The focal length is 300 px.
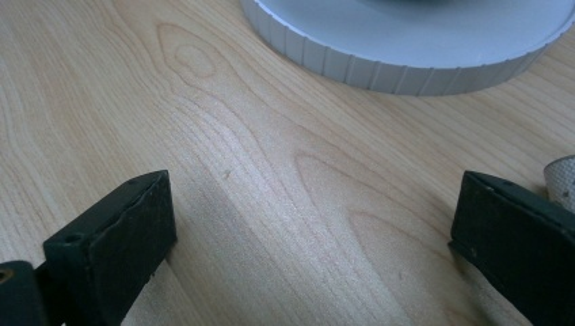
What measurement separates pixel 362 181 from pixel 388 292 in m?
0.036

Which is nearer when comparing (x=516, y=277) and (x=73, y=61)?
(x=516, y=277)

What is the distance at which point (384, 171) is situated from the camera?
0.106 meters

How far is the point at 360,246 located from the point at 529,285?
42mm

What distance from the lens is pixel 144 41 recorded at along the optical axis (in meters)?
0.137

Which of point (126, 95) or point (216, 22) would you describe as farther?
point (216, 22)

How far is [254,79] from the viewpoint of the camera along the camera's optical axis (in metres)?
0.126

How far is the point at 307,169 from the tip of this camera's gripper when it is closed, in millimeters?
7

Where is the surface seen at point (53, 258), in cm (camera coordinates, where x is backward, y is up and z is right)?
(-5.1, -1.7, -4.1)

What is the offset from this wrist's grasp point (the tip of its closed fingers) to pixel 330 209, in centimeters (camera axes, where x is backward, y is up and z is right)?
(1.3, -0.9, 0.6)

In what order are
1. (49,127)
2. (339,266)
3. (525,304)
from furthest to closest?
(49,127) → (339,266) → (525,304)

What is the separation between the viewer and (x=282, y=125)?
0.115 m

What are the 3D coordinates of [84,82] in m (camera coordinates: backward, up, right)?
(-0.126, 0.035, -0.087)

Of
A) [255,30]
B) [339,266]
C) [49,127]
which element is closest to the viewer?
[339,266]

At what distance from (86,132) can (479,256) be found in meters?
0.138

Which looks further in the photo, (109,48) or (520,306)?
(109,48)

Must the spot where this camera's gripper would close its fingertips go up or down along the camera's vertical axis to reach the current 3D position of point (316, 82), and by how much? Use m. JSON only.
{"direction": "up", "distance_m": 0.041}

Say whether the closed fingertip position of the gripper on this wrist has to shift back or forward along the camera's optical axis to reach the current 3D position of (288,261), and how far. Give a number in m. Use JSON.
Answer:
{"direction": "back", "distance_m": 0.020}

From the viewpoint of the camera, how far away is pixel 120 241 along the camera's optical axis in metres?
0.060

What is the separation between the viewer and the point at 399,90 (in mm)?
120

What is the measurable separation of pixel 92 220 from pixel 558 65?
0.182m

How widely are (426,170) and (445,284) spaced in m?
0.038

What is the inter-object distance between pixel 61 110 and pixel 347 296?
5.09 inches

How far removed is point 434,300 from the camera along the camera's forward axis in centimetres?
8.7

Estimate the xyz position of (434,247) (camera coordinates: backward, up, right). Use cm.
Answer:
(-9.4, -2.7, 4.7)

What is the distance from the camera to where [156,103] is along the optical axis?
120 mm

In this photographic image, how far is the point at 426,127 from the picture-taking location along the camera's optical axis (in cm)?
11.5
